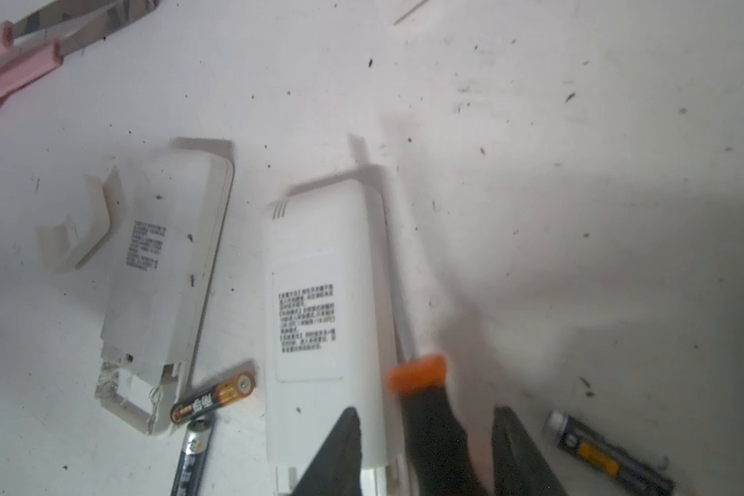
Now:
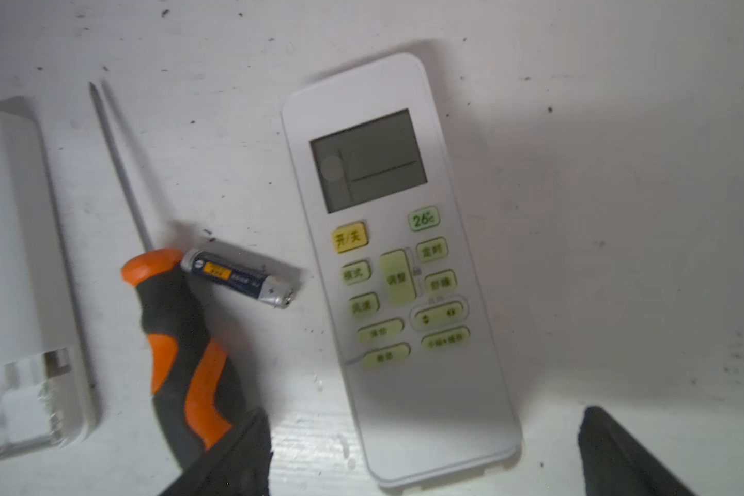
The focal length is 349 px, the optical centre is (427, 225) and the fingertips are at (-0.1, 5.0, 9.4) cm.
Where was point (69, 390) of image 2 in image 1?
out of view
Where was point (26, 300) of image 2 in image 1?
[379, 400]
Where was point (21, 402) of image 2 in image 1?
out of view
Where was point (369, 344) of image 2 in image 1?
out of view
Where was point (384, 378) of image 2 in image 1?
out of view
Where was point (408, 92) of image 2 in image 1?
out of view
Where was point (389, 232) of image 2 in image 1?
out of view
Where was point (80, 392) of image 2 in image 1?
out of view
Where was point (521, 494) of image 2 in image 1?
out of view
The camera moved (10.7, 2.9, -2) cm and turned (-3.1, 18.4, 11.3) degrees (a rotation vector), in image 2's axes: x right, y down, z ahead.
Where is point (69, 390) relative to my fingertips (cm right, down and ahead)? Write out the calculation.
Same point in image 1: out of view, so can't triangulate
Depth by eye ≈ 13.4 cm
Right of the camera ≈ -13.8 cm
Down from the camera ≈ 6.0 cm
From the fingertips = (right, down, depth) - fingertips = (-13.8, 6.0, 13.4) - (-0.1, 5.0, 9.4) = (-13.7, 1.0, 4.0) cm
Between the fingers? no
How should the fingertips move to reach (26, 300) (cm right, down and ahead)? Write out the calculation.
Same point in image 1: (379, 400)
Lens distortion: small
Corrected for the turn = (379, 400) rotated by (3.1, -18.4, -11.3) degrees = (296, 408)
Disparity in x = 296 - 26 = 270 px
Pixels from centre = 296 - 427 = -131 px
Depth = (focal length * move right - pixels from centre * move ahead) / disparity = (349 * 10.7 - (-131) * (-2)) / 270 = (3734.3 - 262) / 270 = 3472.3 / 270 = 12.9 cm
Right of the camera ≈ -14.9 cm
Down from the camera ≈ 2.6 cm
From the fingertips = (right, down, depth) - fingertips = (-14.9, 2.6, 12.9) - (-0.1, 5.0, 9.4) = (-14.8, -2.4, 3.5) cm
Between the fingers? no
